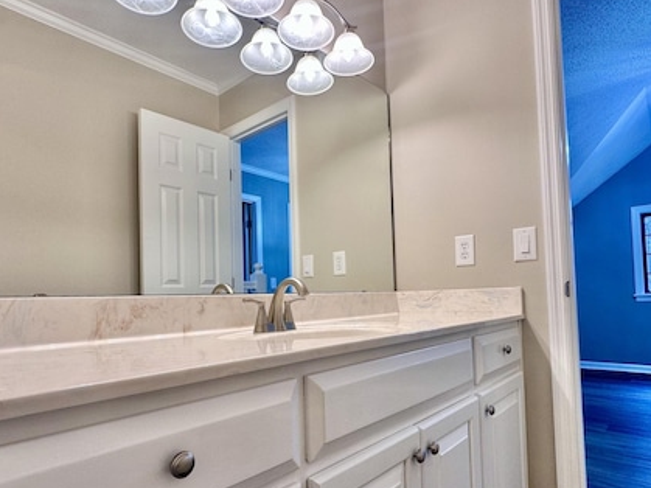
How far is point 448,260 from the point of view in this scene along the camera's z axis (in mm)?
1731

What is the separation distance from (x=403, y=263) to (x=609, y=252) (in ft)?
12.6

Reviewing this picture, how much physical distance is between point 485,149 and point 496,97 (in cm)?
20

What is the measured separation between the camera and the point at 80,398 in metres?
0.40

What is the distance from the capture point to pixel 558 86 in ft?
5.04

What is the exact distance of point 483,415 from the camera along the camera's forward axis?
116 centimetres

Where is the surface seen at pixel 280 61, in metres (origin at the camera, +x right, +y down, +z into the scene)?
(-0.16, -0.64, 1.57)

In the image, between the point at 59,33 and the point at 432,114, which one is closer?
the point at 59,33

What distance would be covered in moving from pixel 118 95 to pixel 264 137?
504 mm

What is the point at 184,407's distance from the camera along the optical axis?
492 millimetres

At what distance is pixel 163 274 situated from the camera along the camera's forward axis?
110 cm

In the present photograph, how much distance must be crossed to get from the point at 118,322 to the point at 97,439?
0.60 meters

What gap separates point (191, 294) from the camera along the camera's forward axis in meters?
1.14

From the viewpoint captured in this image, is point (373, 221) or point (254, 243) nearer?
point (254, 243)

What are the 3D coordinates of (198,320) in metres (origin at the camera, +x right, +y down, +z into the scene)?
(-0.35, 0.21, 1.10)

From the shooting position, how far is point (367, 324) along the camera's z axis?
145 centimetres

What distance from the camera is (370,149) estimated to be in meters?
1.93

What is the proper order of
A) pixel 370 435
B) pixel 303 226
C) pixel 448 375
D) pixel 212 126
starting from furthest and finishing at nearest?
1. pixel 303 226
2. pixel 212 126
3. pixel 448 375
4. pixel 370 435

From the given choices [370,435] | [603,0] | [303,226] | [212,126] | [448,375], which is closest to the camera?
[370,435]

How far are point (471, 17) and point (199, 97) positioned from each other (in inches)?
46.7

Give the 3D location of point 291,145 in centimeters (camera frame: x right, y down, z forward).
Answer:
(-13, -36, 159)

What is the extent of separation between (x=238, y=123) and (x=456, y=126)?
0.91m
